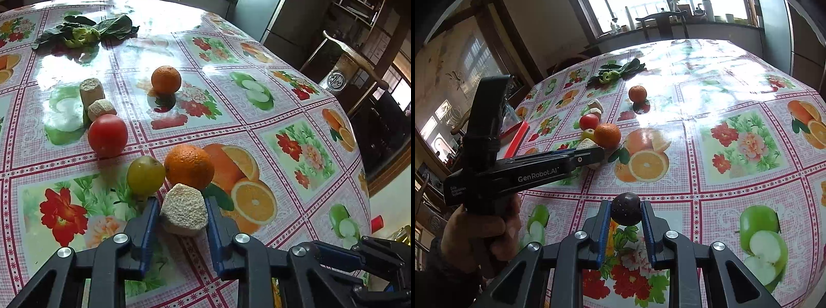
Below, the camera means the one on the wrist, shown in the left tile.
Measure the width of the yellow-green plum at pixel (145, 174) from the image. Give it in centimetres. 2.8cm.
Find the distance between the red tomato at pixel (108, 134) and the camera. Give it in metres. 0.130m.
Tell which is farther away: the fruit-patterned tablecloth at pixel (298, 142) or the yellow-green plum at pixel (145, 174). The fruit-patterned tablecloth.
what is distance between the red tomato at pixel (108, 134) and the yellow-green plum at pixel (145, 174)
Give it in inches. 1.7in.
